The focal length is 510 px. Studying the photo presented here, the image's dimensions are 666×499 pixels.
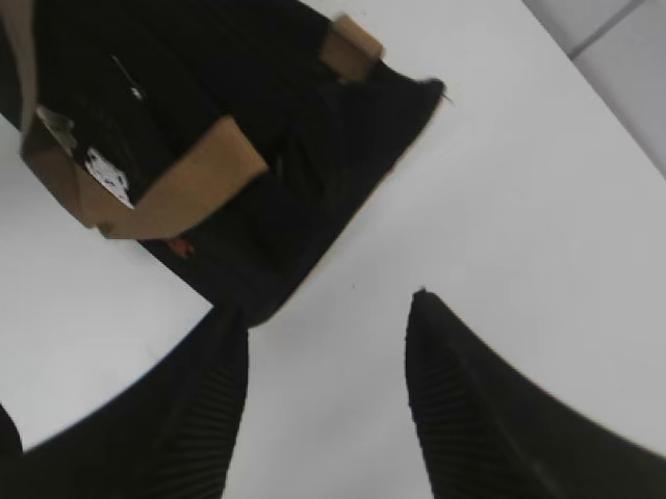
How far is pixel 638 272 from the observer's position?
1.513ft

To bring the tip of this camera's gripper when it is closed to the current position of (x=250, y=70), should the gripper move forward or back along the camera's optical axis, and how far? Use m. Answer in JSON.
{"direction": "forward", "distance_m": 0.099}

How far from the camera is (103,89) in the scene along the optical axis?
25.3cm

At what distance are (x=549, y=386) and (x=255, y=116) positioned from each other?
33.5 cm

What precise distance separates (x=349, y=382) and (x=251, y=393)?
7.2 centimetres

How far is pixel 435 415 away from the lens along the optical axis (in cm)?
9.9

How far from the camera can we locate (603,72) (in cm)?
53.8

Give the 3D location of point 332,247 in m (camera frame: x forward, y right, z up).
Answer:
(0.401, -0.002, -0.013)

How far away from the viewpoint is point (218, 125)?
215 mm

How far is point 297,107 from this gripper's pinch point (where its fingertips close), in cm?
13.4

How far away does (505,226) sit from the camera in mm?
441

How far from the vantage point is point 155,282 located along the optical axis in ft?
1.198

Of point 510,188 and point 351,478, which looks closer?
point 351,478

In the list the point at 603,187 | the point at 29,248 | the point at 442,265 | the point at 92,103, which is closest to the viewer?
the point at 92,103

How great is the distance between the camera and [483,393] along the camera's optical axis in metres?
0.079

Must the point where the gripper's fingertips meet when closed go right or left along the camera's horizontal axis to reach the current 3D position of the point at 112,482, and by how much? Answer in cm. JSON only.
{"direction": "left", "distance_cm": 2.3}

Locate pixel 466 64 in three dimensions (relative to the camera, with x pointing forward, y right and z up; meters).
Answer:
(0.473, 0.121, 0.153)

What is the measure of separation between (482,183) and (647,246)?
0.168 meters

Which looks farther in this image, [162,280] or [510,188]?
[510,188]

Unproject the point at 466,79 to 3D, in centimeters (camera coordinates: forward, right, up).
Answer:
(46.9, 12.0, 13.9)

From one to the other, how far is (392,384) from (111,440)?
343 millimetres

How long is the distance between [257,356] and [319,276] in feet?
0.247

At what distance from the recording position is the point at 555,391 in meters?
0.418

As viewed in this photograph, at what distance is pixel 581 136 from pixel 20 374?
493mm

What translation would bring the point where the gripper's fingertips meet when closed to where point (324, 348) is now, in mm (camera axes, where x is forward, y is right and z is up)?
(261, -7, -63)

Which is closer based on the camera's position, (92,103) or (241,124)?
(241,124)

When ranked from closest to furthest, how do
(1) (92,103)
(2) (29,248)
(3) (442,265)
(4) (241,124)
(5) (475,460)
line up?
(5) (475,460), (4) (241,124), (1) (92,103), (2) (29,248), (3) (442,265)
